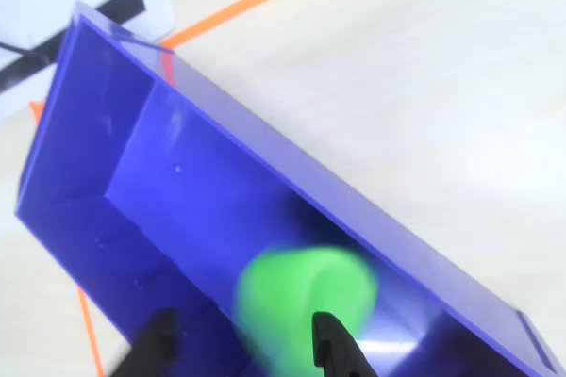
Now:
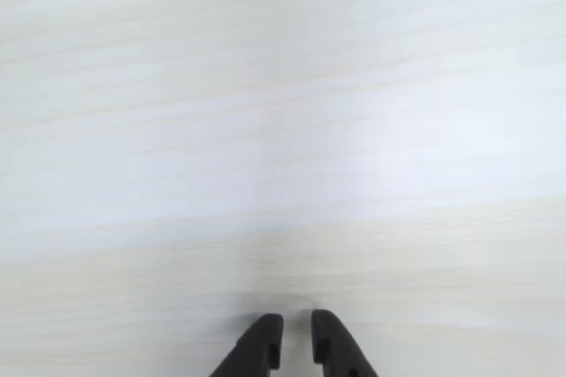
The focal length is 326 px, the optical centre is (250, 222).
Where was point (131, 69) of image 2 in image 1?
out of view
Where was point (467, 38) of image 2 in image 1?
out of view
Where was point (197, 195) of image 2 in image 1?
out of view
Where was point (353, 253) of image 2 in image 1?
out of view
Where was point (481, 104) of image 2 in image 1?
out of view
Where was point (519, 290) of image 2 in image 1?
out of view
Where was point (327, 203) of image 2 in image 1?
out of view
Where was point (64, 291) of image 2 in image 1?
out of view
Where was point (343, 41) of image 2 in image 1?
out of view
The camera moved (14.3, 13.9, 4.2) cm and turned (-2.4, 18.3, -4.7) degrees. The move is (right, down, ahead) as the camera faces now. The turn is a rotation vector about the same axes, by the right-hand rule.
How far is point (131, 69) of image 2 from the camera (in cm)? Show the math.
Same point in image 1: out of view, so can't triangulate
Estimated depth: about 13.0 cm
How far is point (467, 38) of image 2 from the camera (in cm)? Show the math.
Same point in image 1: out of view, so can't triangulate
Estimated depth: about 11.5 cm
